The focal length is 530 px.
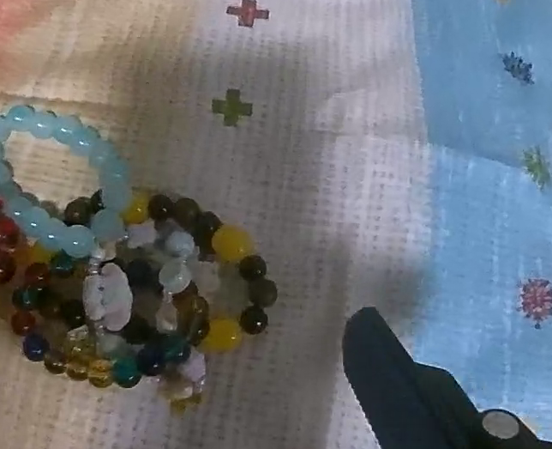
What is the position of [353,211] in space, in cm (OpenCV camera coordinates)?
(3.0, -0.5, 20.3)

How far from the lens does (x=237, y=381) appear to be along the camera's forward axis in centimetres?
17.7

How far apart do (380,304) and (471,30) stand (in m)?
0.155

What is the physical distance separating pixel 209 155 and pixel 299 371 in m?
0.089

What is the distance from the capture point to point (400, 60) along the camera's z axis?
234 millimetres

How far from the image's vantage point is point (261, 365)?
0.180 m

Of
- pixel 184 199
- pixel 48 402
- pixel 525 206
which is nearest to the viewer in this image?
pixel 48 402

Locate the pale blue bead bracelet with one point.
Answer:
[45,179]

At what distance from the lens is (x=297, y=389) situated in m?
0.178

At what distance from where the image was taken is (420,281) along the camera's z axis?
197 mm

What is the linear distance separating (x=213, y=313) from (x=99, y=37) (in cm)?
13.6

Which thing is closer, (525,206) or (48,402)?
(48,402)

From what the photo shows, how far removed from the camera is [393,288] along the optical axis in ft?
0.637

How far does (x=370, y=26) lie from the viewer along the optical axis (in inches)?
9.48

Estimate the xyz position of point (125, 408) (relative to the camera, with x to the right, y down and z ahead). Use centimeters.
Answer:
(-4.9, 6.4, 16.8)

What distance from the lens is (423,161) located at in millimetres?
215

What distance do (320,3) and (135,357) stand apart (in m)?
0.183

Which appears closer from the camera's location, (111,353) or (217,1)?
(111,353)
